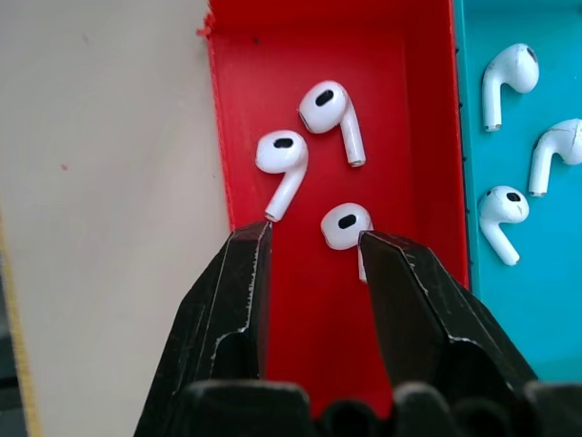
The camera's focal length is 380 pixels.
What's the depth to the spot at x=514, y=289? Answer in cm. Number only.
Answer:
15.5
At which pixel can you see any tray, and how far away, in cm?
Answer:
x=409, y=113, 14.5 centimetres
